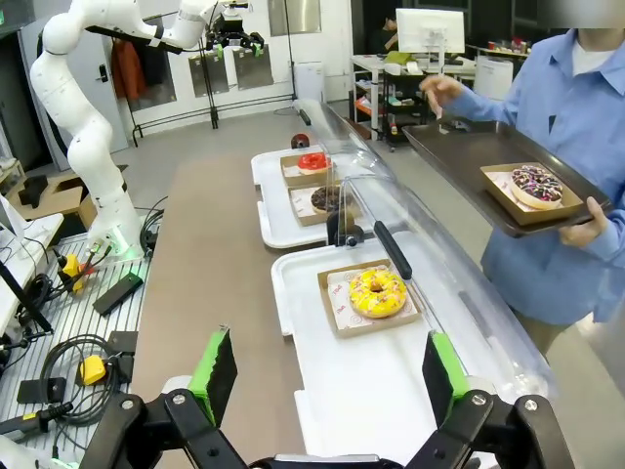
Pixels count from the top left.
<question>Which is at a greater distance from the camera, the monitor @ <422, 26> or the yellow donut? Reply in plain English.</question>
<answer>Probably the monitor.</answer>
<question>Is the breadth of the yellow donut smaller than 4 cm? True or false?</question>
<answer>false</answer>
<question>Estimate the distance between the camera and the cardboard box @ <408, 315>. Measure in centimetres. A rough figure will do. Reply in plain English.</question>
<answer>About 53 cm from the camera.</answer>
